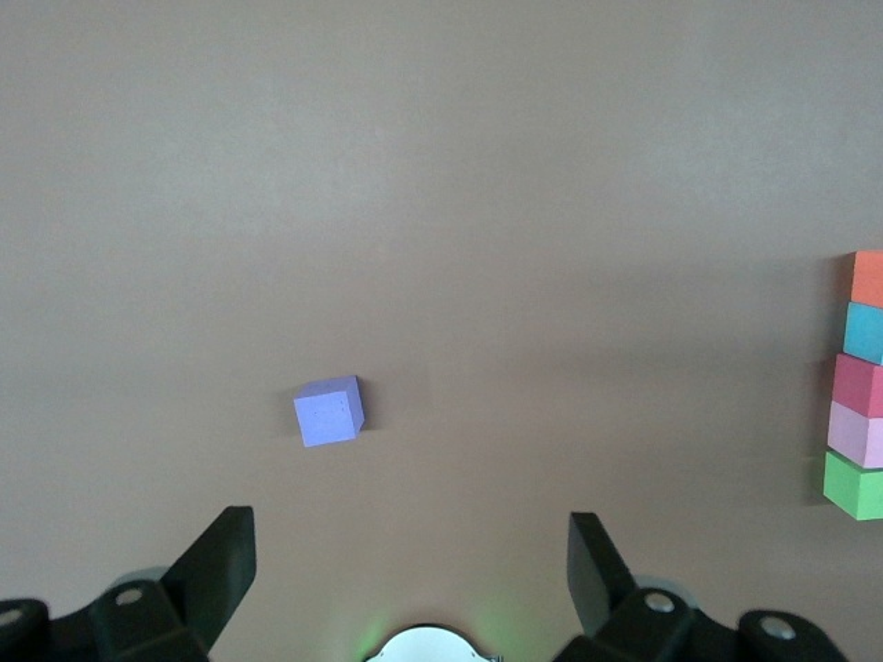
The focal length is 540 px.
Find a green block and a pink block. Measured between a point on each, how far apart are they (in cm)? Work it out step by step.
Green block: at (853, 488), depth: about 61.8 cm
Pink block: at (857, 378), depth: about 60.5 cm
Offset in the image plane: about 13.0 cm
Depth offset = 61.8 - 60.5 = 1.3 cm
Total distance = sqrt(offset in the image plane^2 + depth offset^2) = sqrt(13.0^2 + 1.3^2) = 13.1 cm
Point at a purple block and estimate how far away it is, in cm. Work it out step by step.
Location: (329, 413)
Edges: (324, 381), (334, 442)
Size in pixels = sqrt((334 - 324)^2 + (442 - 381)^2) = 62 px
Real size: about 7.3 cm
Depth = focal length * real size / size in pixels = 540 * 7.3 / 62 = 63.6 cm
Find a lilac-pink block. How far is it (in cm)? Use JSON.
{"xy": [853, 433], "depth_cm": 61.5}
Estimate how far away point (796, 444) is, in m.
0.661
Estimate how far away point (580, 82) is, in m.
0.573
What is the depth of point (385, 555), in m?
0.709
